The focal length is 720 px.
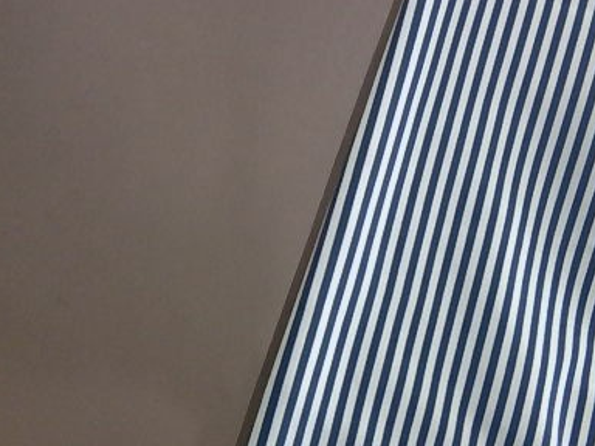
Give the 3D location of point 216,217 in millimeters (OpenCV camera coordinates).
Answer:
(-28, -2, 255)

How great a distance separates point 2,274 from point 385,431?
141mm

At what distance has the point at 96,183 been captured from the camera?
0.819 feet

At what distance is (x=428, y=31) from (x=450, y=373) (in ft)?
0.440

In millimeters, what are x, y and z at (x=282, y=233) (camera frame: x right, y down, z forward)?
(-5, 4, 258)

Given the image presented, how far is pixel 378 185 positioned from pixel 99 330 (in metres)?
0.112

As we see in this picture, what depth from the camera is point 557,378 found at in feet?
0.903

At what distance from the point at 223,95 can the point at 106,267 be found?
0.244 feet

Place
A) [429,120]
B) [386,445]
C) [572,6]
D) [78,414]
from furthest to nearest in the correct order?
[572,6] > [429,120] > [386,445] > [78,414]

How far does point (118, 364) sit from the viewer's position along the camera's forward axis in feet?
0.787

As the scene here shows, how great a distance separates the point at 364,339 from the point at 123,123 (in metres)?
0.115

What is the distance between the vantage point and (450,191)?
0.277 m

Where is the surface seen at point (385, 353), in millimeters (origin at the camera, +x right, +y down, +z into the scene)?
(32, 48, 261)

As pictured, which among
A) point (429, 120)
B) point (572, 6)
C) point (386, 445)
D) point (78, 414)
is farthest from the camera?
point (572, 6)

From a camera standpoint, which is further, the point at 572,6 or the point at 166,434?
the point at 572,6

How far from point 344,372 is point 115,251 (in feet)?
0.296

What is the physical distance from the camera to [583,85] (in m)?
0.298

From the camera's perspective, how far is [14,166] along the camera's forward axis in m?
0.246

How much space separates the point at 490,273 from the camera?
0.898 ft

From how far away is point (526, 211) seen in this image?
0.285 metres

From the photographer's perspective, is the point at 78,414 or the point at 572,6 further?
the point at 572,6

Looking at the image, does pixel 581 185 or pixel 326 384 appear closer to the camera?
pixel 326 384

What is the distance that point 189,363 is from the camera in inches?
9.62
